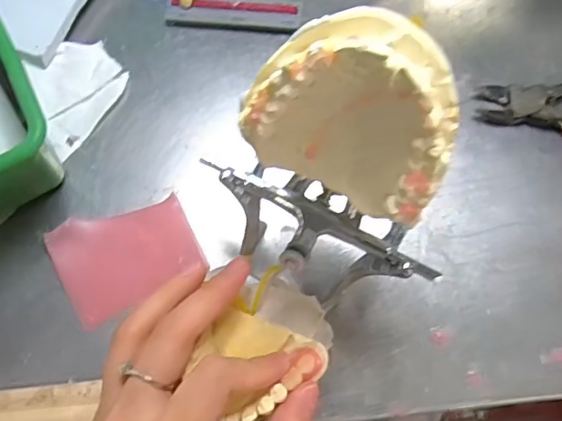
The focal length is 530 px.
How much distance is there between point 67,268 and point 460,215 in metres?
0.21

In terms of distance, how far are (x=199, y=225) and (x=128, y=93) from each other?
0.309 feet

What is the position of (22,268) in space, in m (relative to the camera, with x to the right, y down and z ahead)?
(-0.141, 0.032, 0.280)

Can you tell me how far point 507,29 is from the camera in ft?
1.10

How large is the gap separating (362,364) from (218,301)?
0.298 ft

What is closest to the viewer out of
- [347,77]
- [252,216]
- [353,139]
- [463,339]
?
[347,77]

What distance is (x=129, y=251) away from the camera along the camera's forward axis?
0.923 ft

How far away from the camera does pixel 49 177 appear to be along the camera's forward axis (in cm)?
27.8

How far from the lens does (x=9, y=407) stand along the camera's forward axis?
252 millimetres

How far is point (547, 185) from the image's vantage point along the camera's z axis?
305 millimetres

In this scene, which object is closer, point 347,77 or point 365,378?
point 347,77

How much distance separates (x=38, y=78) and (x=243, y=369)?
0.709 ft

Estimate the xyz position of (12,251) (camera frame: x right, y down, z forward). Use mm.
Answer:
(-149, 23, 283)

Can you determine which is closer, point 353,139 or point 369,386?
point 353,139

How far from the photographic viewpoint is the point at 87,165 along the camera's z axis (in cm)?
29.9

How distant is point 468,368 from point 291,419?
0.334ft

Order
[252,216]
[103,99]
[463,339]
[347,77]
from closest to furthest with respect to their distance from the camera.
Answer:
1. [347,77]
2. [252,216]
3. [463,339]
4. [103,99]

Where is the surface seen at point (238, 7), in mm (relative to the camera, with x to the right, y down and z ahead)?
(-27, -125, 330)

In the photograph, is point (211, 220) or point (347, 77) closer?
point (347, 77)

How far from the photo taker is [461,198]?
0.981 feet

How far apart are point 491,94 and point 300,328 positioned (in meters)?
0.18

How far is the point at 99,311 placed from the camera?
0.27 metres

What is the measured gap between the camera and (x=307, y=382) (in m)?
0.24
